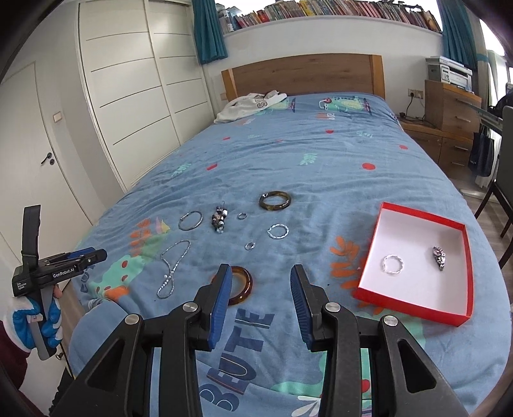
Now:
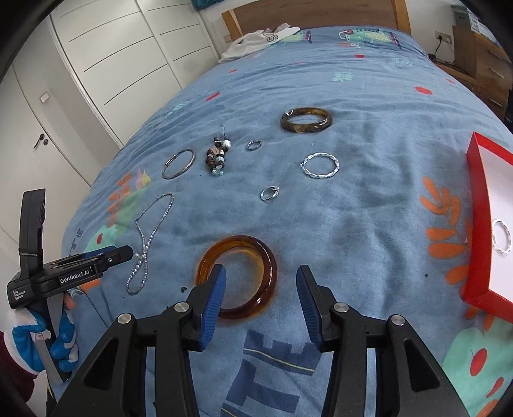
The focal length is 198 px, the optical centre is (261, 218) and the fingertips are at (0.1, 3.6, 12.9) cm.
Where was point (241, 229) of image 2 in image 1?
[234, 263]
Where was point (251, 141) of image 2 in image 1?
[240, 213]
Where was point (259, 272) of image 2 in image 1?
[244, 283]
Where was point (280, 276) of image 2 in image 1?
[254, 284]
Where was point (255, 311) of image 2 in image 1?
[241, 300]
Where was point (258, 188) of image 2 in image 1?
[244, 242]
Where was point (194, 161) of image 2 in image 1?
[202, 221]
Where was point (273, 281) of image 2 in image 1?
[251, 286]
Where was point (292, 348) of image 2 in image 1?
[259, 316]
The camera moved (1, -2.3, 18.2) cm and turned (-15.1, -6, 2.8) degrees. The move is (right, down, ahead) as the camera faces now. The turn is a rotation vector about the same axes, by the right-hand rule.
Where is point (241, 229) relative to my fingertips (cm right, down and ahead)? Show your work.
In image 1: (234, 263)
Lens distortion: small
Without the rotation = (234, 263) rotated by (15.1, 6, -2.8) degrees = (256, 211)
Shift in y = 211 − 229 = -18 px
Pixels from centre = 211 − 218 = -7 px
Depth = (focal length × move down − pixels from centre × move ahead) ÷ shift = (198 × (-2.3) − (-7) × 18.2) ÷ (-18) = (-455.4 − (-127.4)) ÷ (-18) = -328 ÷ (-18) = 18.2 cm
Right of the camera = (x − centre x) × depth ÷ focal length = (241 − 261) × 18.2 ÷ 198 = -1.8 cm
Down from the camera = (y − centre y) × depth ÷ focal length = (229 − 218) × 18.2 ÷ 198 = 1.0 cm
From the fingertips = (right, down, depth) − fingertips = (-1.8, 1.0, 18.2) − (0.1, 3.6, 12.9) = (-1.9, -2.6, 5.3) cm
Between the fingers? no
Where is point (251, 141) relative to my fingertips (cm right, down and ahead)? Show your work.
In image 1: (240, 213)
Lens distortion: too large to triangulate
Estimated depth ≈ 27.0 cm
Right of the camera ≈ -1.4 cm
Down from the camera ≈ -11.2 cm
From the fingertips = (right, down, depth) − fingertips = (-1.4, -11.2, 27.0) − (0.1, 3.6, 12.9) = (-1.5, -14.8, 14.1) cm
Between the fingers? no
